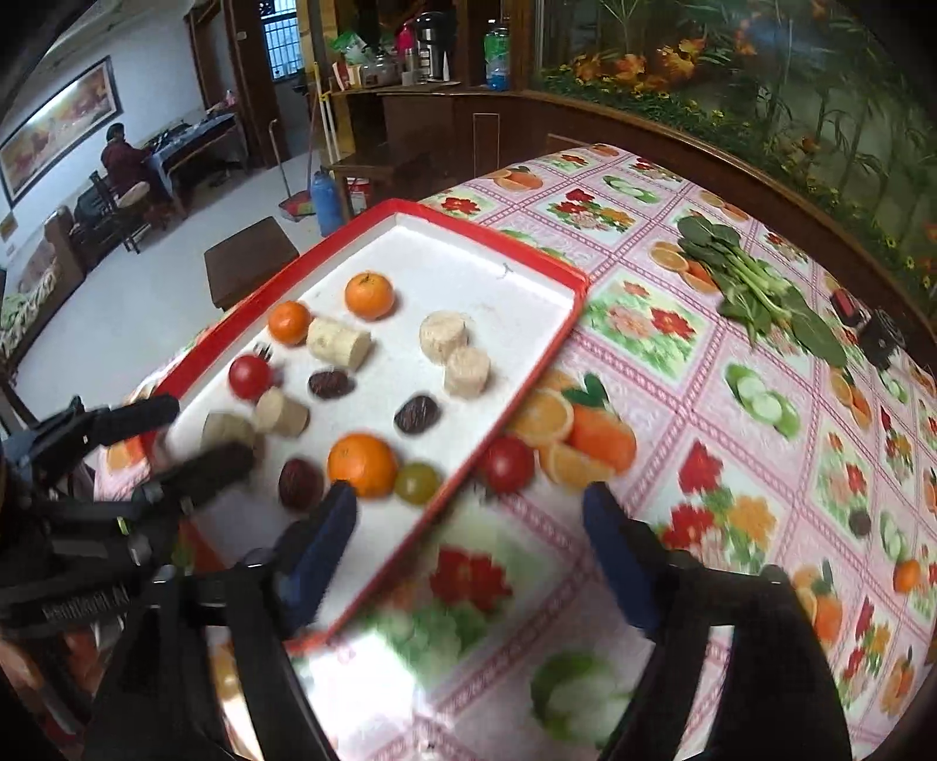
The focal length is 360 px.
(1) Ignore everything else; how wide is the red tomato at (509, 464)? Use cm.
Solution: Probably around 3 cm.
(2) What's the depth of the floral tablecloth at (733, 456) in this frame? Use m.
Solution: 0.19 m.
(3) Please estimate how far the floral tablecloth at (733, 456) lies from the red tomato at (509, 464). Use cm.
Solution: ~16 cm
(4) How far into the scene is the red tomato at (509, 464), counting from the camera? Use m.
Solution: Roughly 0.17 m from the viewpoint.
